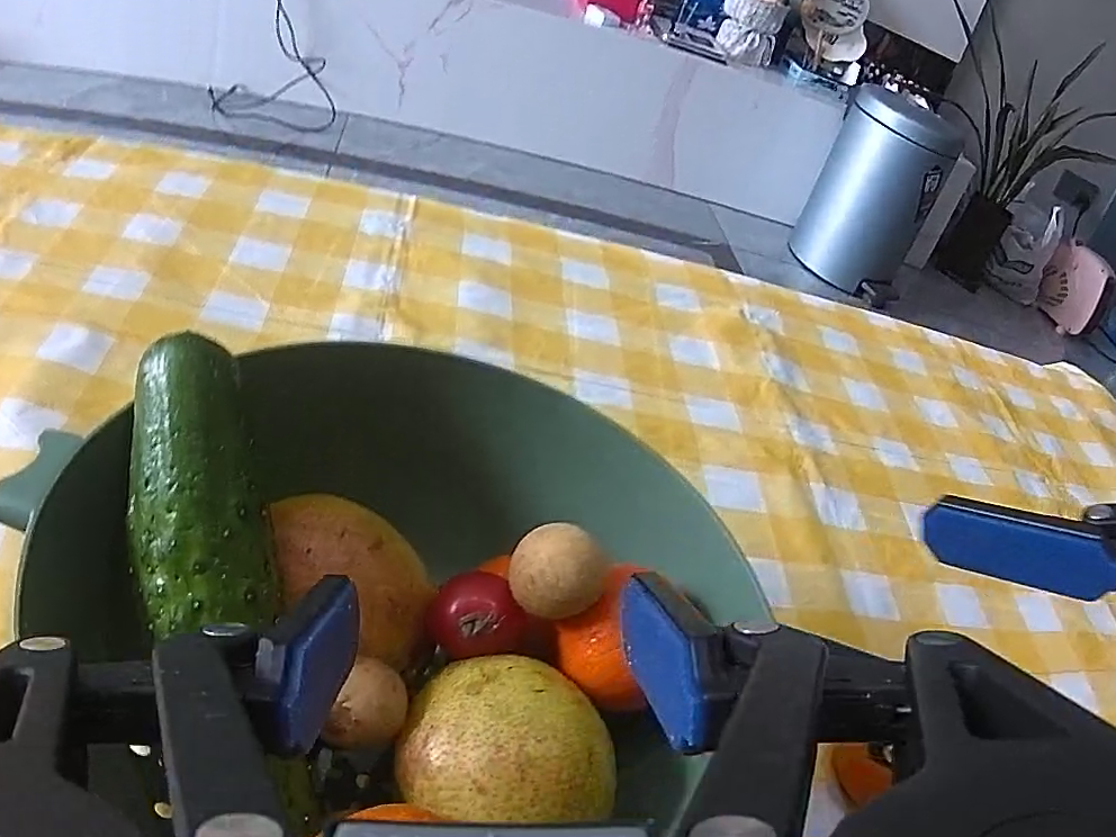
If this photo were printed on thin paper and viewed from the front, which side would the cucumber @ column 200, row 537 be on, right or left? -> left
A crop window starts centred on the image; to bring it closer to the cucumber, should it slide left or right? -> left
